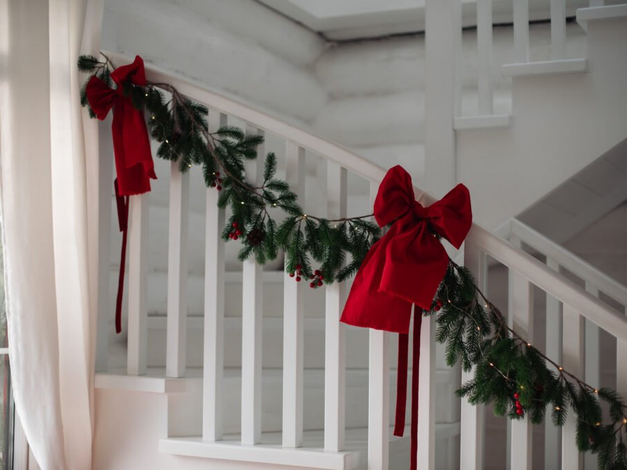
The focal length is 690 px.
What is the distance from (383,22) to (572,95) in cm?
176

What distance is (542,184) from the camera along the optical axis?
2.62 meters

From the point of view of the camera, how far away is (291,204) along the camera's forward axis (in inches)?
71.8

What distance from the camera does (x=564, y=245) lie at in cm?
333

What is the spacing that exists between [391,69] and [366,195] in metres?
0.80

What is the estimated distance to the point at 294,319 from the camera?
183 cm

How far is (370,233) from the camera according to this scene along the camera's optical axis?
5.83ft

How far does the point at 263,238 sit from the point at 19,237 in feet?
2.11

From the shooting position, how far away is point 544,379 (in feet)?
5.24

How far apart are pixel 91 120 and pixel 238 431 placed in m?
1.03

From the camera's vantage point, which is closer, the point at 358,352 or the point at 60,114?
the point at 60,114

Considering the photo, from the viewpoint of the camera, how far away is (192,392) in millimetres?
1968

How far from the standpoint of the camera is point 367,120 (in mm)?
4076

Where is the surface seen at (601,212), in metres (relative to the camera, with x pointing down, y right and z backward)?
(-0.10, 1.34, -3.19)

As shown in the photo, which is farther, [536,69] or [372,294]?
[536,69]

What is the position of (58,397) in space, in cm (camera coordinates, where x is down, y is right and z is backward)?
(44, -69, -185)

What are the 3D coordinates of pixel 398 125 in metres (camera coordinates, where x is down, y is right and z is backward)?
(-0.64, 0.49, -4.01)

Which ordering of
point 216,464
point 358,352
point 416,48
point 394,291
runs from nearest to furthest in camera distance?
point 394,291 → point 216,464 → point 358,352 → point 416,48

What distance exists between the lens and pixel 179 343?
1.96 metres

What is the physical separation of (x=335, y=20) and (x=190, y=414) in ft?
9.40

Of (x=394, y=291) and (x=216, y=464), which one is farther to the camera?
(x=216, y=464)

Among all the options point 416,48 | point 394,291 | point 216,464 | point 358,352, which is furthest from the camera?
point 416,48

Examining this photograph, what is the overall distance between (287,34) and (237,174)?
223 centimetres
